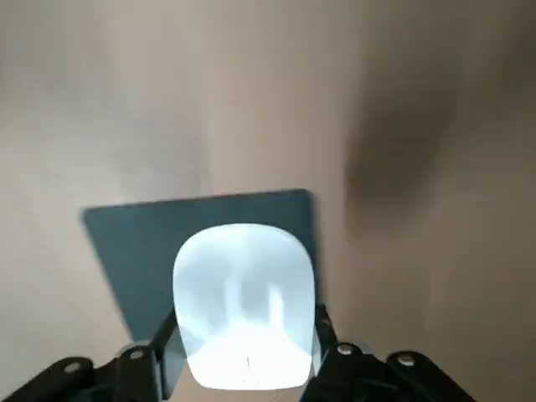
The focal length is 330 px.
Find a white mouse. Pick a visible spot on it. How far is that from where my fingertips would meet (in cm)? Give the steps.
Where the fingertips would meet: pixel (251, 316), depth: about 15.6 cm
White mouse: pixel (244, 278), depth: about 12.8 cm
Ahead = object depth - fingertip depth = 12.8 - 15.6 = -2.8 cm
Right of the fingertips: about -0.1 cm
Down from the fingertips: about -2.5 cm
Straight-line distance = sqrt(ahead^2 + right^2 + down^2) = sqrt((-2.8)^2 + (-0.1)^2 + (-2.5)^2) = 3.8 cm
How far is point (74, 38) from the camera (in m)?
0.222
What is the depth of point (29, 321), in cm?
34.4
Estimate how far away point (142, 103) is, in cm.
23.6
